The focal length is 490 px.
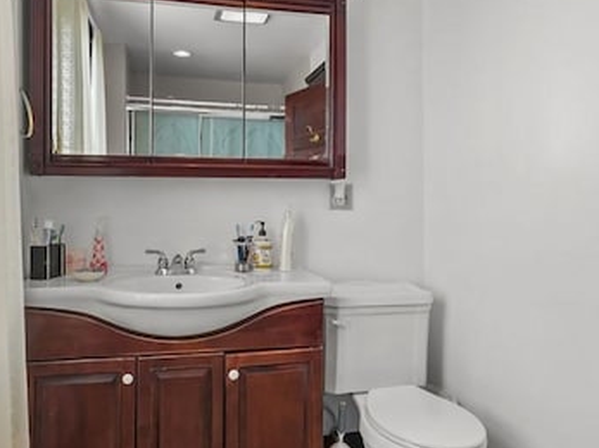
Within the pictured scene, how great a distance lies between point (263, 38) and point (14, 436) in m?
1.68

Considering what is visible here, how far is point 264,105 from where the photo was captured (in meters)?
2.07

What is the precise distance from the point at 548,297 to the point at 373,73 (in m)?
1.21

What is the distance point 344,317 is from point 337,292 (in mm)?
126

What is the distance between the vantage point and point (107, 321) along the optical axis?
1584mm

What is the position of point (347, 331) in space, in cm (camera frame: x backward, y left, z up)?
(-198, -18, -43)

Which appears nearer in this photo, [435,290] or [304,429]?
[304,429]

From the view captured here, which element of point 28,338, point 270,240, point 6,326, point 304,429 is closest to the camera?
point 6,326

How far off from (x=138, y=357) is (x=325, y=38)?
1.50 metres

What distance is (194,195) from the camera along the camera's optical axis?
2.09 meters

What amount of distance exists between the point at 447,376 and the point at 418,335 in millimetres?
292

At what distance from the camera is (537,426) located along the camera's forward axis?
5.70 ft

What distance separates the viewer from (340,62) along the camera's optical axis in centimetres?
212

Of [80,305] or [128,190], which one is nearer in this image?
[80,305]

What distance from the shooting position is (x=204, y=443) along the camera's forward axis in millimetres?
1682

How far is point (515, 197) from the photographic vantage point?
183cm

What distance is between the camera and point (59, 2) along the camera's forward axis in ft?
5.79

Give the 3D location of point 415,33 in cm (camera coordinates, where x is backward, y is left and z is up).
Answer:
(-237, -53, 90)

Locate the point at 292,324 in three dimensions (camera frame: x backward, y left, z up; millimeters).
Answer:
(-1784, 32, -364)

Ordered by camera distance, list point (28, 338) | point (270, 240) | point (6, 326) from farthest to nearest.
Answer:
1. point (270, 240)
2. point (28, 338)
3. point (6, 326)

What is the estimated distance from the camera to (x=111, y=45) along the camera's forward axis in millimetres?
1865

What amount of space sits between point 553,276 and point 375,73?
1.17m
